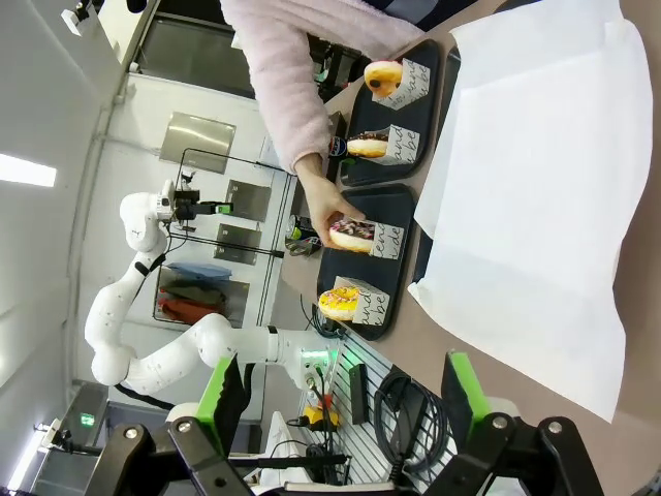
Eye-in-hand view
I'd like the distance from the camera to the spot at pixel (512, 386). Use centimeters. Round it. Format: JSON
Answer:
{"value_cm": 34}
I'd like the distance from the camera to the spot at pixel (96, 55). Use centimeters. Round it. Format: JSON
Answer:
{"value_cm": 284}
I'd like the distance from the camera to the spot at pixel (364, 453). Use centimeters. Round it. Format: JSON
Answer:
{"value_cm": 84}
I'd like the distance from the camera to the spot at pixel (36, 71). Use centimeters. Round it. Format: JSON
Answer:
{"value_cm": 201}
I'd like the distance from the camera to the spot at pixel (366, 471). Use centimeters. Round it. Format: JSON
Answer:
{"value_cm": 82}
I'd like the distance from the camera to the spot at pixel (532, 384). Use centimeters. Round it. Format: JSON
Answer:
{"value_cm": 32}
